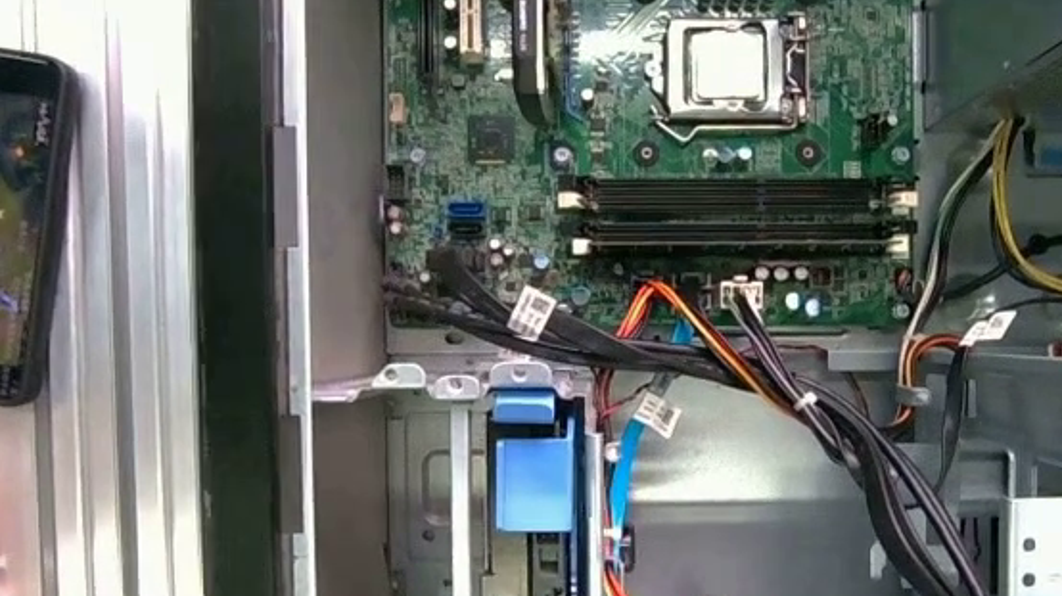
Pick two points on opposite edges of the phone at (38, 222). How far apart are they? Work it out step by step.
True size ≈ 16.1 cm
Edges: (38, 56), (38, 397)
Size in the image = 397 − 56 = 341 px
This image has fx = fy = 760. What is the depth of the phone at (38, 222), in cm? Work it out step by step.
Distance from the camera = focal length × true size ÷ size in the image = 760 × 16.1 ÷ 341 = 35.9 cm
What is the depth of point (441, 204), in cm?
34.8
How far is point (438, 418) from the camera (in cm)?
36.7
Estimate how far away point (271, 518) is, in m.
0.20
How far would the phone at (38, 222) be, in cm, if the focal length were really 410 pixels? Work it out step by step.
Distance from the camera = focal length × true size ÷ size in the image = 410 × 16.1 ÷ 341 = 19.4 cm
